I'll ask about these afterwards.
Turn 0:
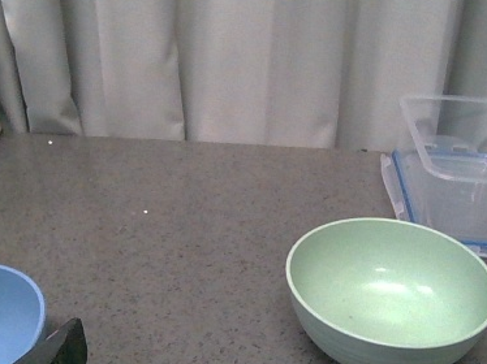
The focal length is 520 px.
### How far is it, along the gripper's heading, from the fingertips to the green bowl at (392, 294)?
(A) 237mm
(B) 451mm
(A)

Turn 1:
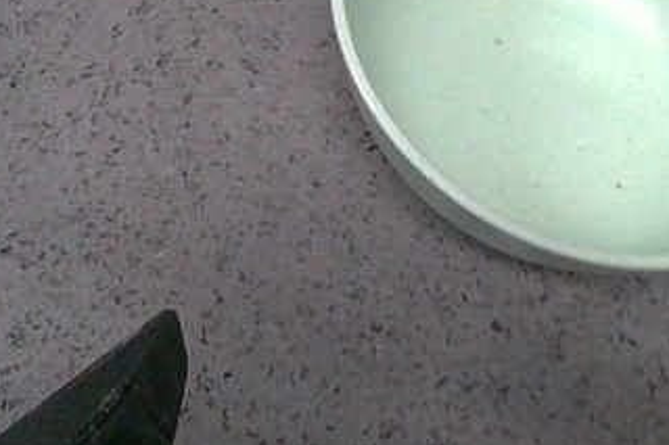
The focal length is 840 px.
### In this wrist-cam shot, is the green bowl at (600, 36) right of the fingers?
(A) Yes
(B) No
(A)

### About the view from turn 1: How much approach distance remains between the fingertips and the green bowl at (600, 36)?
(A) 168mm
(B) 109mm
(A)

